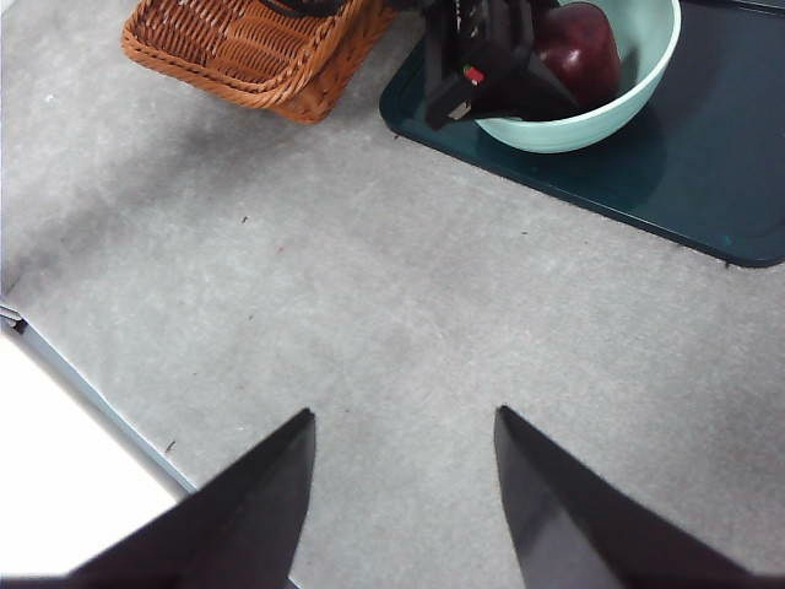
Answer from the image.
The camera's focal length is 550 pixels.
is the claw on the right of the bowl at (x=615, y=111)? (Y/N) N.
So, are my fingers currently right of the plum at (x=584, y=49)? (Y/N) N.
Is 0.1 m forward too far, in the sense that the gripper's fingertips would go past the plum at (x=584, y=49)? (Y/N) N.
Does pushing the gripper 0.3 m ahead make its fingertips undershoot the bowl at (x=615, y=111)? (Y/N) N.
